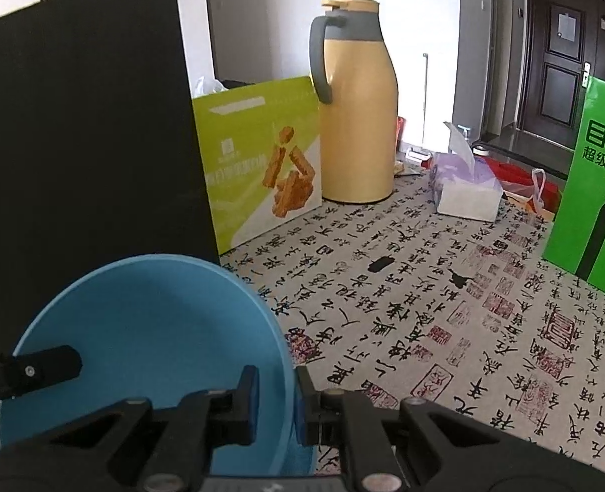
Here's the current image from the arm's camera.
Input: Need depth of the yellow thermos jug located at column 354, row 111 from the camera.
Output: 51.1 cm
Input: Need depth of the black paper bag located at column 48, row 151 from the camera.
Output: 22.2 cm
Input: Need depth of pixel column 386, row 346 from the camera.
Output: 35.3 cm
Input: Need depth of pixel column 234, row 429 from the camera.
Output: 8.6 cm
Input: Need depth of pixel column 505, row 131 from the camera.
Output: 395.3 cm
